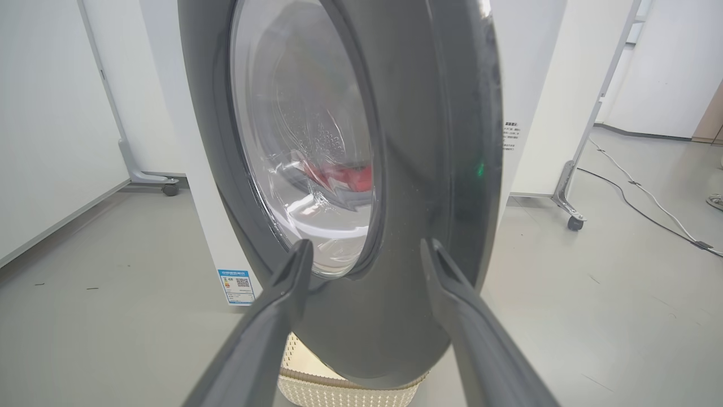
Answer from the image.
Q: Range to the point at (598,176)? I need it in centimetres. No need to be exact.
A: 158 centimetres
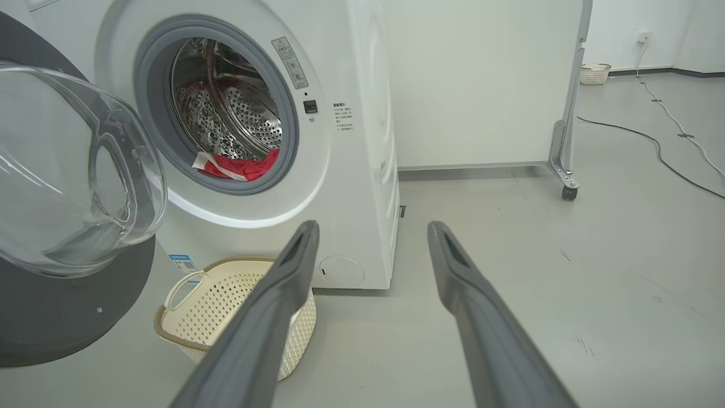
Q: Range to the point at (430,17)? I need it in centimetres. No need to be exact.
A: 80 centimetres
